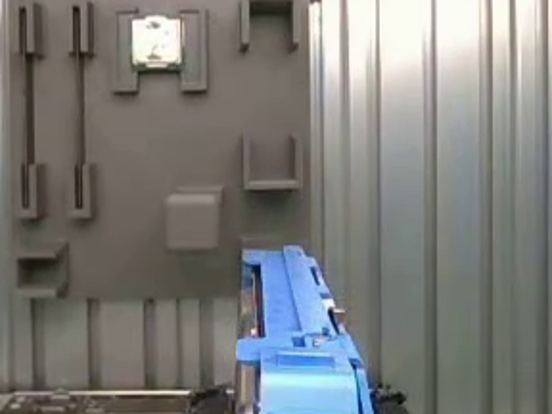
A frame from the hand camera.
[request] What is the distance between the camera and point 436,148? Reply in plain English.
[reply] The z-distance from the camera to point 436,148 is 54 cm.
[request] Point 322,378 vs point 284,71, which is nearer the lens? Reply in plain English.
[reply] Of point 322,378 and point 284,71, the shallower in depth is point 322,378.
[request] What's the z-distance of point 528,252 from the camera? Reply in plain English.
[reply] The estimated depth of point 528,252 from the camera is 55 cm.
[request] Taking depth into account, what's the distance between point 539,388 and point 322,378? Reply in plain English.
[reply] As the crow flies, point 539,388 to point 322,378 is 46 cm.
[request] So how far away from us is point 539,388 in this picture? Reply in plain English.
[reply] Point 539,388 sits 56 cm from the camera.
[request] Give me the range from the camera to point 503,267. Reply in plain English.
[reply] Point 503,267 is at a depth of 55 cm.
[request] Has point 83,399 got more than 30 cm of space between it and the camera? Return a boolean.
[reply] True
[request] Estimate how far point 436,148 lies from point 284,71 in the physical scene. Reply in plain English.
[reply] As the crow flies, point 284,71 to point 436,148 is 12 cm.
